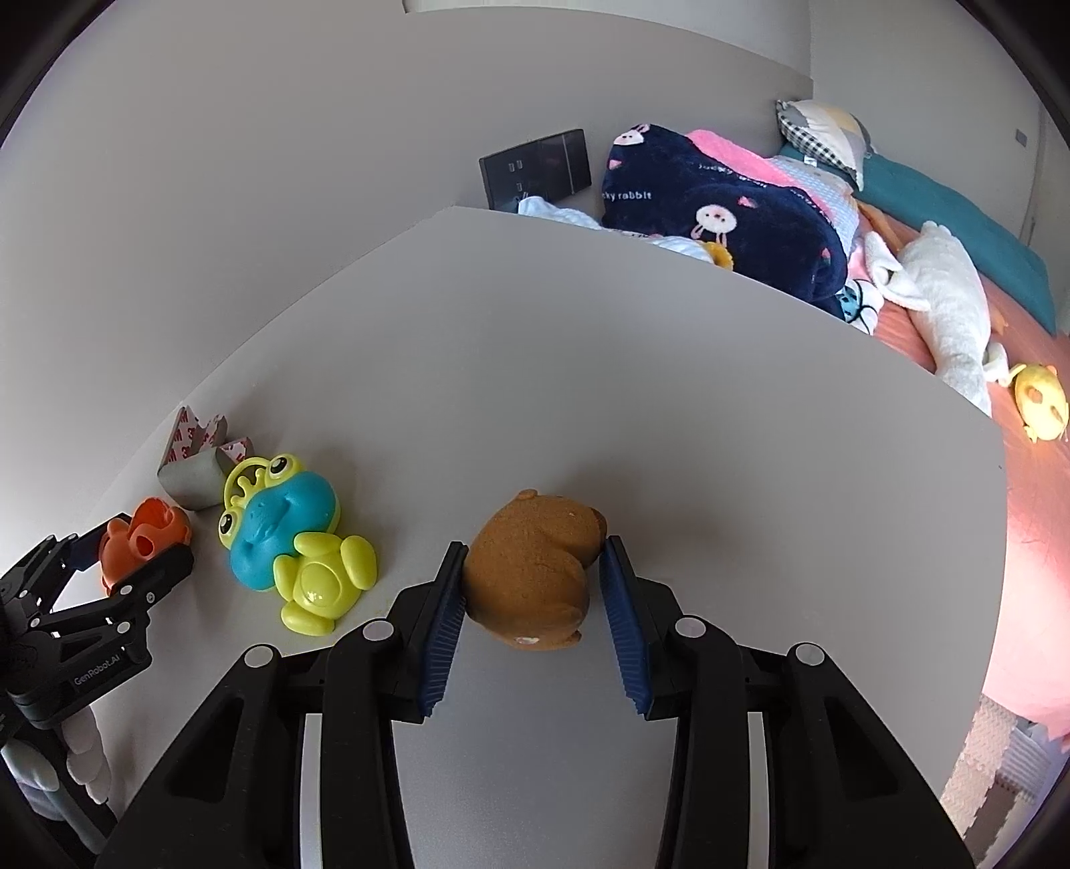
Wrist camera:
required jaw opening for the brown plush	3 centimetres.
